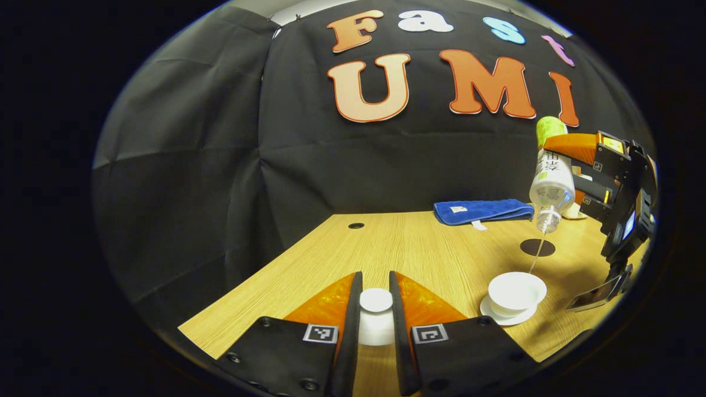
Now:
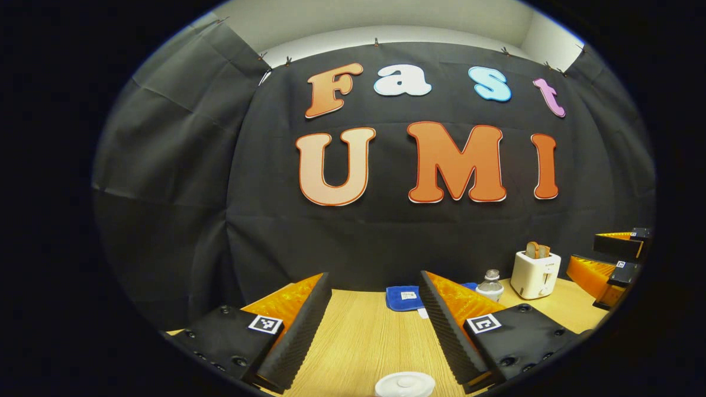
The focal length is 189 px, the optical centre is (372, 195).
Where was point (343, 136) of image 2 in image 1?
[378, 61]
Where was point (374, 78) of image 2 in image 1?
[396, 20]
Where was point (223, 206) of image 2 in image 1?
[255, 144]
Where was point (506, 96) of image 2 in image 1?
[521, 40]
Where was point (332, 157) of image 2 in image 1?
[368, 80]
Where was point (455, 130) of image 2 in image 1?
[483, 58]
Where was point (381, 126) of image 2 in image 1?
[413, 53]
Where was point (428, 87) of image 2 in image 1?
[450, 27]
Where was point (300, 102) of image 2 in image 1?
[323, 43]
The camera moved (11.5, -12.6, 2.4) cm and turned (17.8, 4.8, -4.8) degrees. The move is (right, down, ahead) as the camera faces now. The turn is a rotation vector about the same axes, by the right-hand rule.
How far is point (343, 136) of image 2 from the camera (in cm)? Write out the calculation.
Match in image 1: (378, 61)
Lens distortion: too large to triangulate
Depth by eye ≈ 68.2 cm
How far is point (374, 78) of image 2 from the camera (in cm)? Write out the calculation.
Match in image 1: (396, 20)
Lens distortion: too large to triangulate
Depth by eye ≈ 69.8 cm
